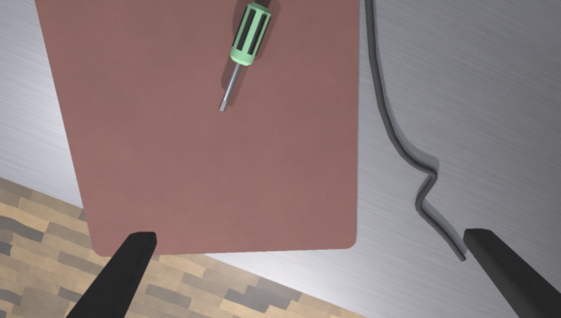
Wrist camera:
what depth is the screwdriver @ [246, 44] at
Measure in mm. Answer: 329 mm
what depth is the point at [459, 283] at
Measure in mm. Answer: 427 mm
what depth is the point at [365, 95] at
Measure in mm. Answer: 364 mm
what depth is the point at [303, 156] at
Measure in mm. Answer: 382 mm
